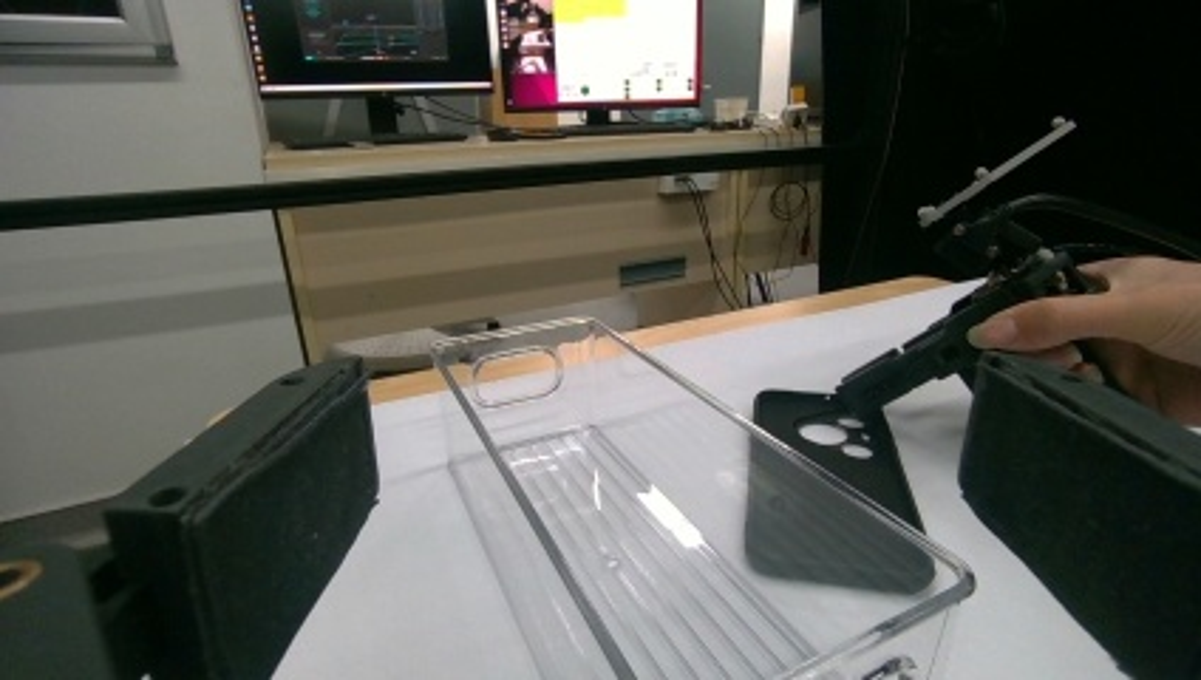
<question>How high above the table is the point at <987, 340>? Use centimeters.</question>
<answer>Its height is 7.6 centimeters.</answer>
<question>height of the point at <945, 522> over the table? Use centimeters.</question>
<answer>It's 0.0 centimeters up.</answer>
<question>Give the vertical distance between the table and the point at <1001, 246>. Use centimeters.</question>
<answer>It's 11.8 centimeters up.</answer>
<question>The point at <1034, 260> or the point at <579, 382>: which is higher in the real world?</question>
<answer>The point at <1034, 260> is higher.</answer>
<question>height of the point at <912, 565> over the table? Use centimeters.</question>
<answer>It's 6.5 centimeters up.</answer>
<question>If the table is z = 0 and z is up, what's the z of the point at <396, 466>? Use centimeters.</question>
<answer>It's 0.0 centimeters up.</answer>
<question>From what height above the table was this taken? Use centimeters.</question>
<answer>It's 18.7 centimeters up.</answer>
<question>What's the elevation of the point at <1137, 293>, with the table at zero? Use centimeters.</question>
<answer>It's 10.6 centimeters up.</answer>
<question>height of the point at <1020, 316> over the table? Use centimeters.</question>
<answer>Its height is 9.1 centimeters.</answer>
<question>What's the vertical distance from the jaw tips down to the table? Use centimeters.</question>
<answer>I'd estimate 14.1 centimeters.</answer>
